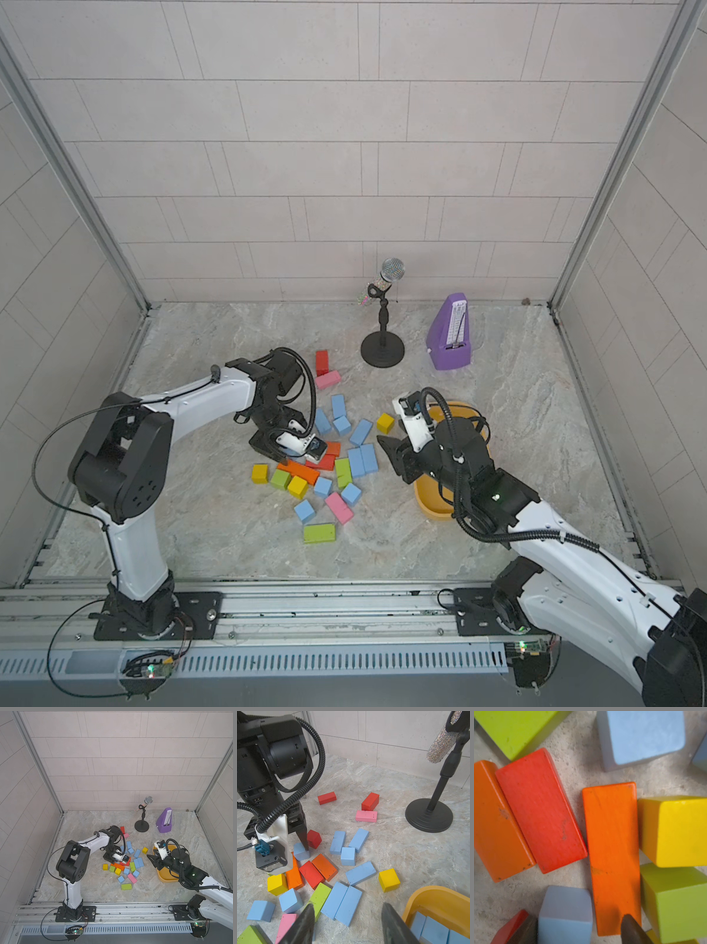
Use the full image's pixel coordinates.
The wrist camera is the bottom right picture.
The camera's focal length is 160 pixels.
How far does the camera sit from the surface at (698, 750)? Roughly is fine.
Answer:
Roughly 0.10 metres
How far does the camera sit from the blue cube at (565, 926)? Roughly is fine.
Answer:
Roughly 0.09 metres
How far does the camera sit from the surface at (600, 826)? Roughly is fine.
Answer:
Roughly 0.09 metres
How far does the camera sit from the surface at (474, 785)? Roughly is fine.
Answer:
Roughly 0.08 metres
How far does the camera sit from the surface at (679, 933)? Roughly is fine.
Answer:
Roughly 0.09 metres
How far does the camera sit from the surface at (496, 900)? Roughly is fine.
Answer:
Roughly 0.11 metres
